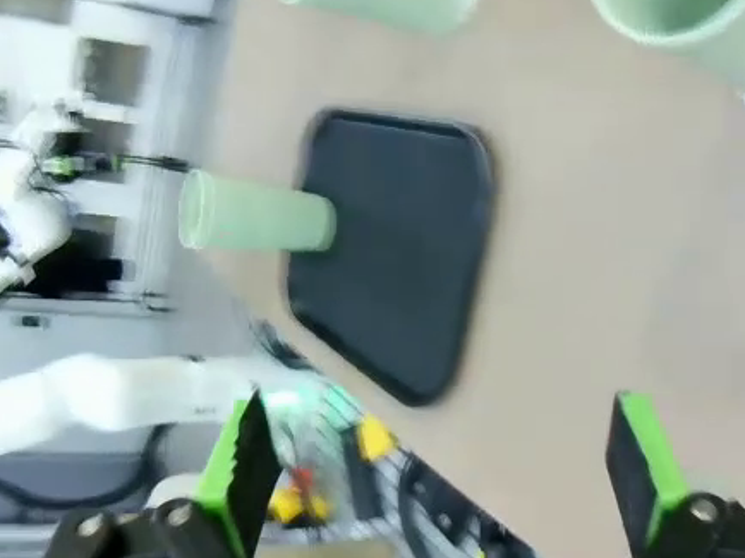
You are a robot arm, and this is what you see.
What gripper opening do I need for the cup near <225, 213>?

Around 2.8 inches

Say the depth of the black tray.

Around 24.5 inches

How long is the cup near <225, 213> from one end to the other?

Around 7.2 inches

